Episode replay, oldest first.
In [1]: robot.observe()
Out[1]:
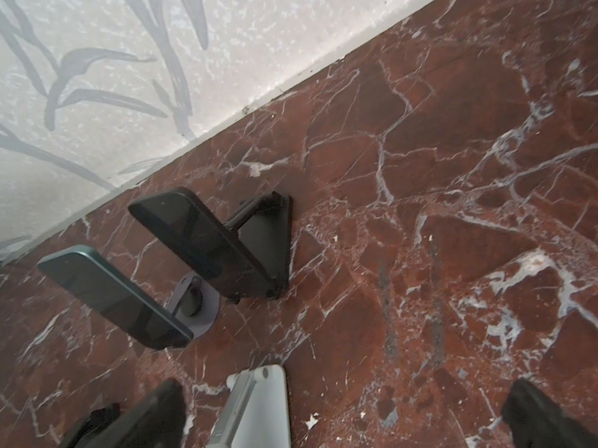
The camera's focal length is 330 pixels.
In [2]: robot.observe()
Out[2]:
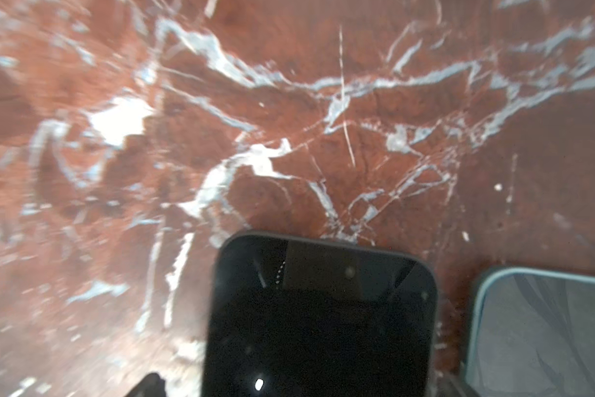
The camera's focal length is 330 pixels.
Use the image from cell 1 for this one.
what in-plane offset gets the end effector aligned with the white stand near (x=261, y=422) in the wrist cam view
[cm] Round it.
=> 7 left; 23 down
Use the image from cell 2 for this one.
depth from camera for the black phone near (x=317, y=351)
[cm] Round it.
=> 11
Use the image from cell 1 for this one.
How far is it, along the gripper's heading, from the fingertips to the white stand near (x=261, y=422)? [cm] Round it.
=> 13
